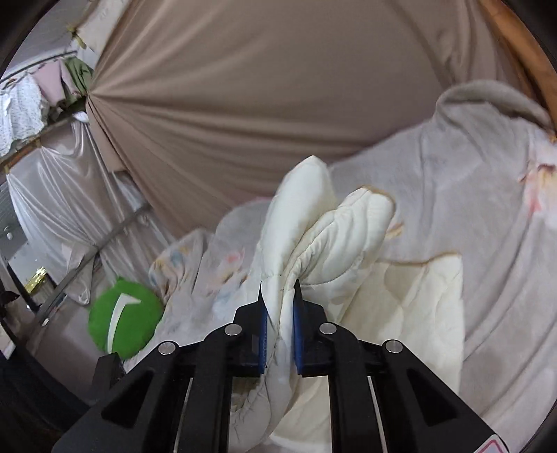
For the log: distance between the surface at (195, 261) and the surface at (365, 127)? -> The actual distance between the surface at (195, 261) and the surface at (365, 127) is close to 87.5 centimetres.
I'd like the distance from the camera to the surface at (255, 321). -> The surface at (255, 321) appears at a camera distance of 8.9 centimetres.
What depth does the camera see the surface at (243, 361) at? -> From the viewpoint of this photo, the surface at (243, 361) is 6.6 centimetres away.
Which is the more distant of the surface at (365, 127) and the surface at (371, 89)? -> Comparing how far the surface at (365, 127) and the surface at (371, 89) are from the camera, the farther is the surface at (365, 127).
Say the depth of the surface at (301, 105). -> The surface at (301, 105) sits 54.9 centimetres from the camera.
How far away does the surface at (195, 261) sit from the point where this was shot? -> The depth at the surface at (195, 261) is 94.2 centimetres.
